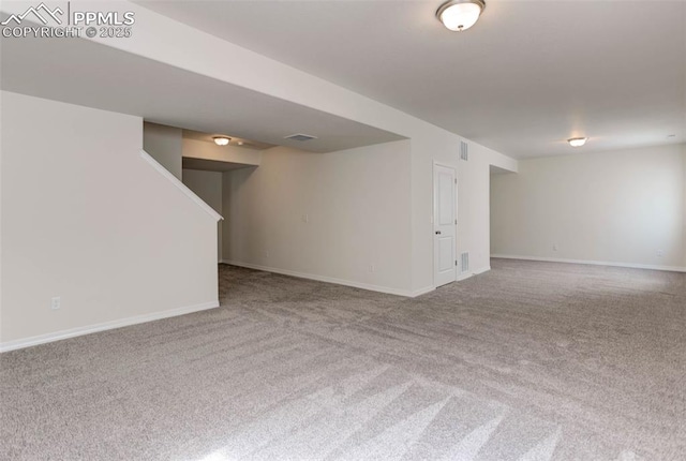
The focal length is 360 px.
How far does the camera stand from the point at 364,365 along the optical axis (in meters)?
2.80

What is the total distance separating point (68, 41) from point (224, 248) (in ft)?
21.7

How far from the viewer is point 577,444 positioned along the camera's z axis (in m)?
1.82

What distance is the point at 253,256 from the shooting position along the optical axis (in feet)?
25.5

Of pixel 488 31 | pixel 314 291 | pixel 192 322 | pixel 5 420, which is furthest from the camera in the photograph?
pixel 314 291

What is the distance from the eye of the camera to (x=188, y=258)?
14.4 ft

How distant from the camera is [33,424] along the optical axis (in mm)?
2008

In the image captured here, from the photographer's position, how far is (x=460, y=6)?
229 cm

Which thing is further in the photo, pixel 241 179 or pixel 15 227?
pixel 241 179

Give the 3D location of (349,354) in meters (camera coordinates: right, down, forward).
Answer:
(0.06, 1.05, 3.02)

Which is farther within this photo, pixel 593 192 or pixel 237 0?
pixel 593 192

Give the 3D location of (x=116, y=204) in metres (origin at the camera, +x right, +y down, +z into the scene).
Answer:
(-2.39, -0.28, 3.76)

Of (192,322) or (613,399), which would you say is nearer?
(613,399)

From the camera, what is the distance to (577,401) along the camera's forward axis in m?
2.22

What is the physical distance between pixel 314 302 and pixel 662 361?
3517 mm

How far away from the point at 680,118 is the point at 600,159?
285 cm

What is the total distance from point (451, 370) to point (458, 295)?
2635mm

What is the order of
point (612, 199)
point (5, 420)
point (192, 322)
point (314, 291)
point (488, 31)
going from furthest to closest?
1. point (612, 199)
2. point (314, 291)
3. point (192, 322)
4. point (488, 31)
5. point (5, 420)

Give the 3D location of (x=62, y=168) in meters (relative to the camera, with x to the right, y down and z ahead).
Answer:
(-2.70, -0.59, 3.44)

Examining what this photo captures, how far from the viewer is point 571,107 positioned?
4602 mm

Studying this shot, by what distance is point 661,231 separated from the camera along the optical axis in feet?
23.7

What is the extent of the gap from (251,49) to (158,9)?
0.77 m

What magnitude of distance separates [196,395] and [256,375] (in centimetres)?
43
